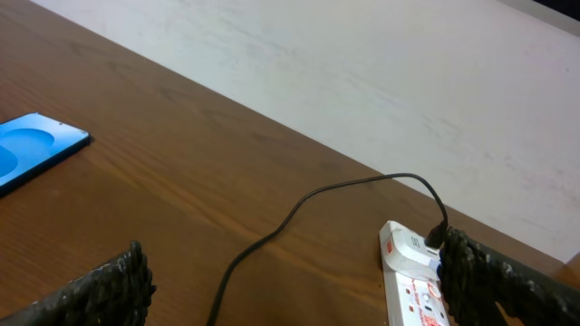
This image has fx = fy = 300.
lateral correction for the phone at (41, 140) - Left.
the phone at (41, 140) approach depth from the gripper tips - 22.0 centimeters.
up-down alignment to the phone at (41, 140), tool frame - Down by 3.9 centimeters.
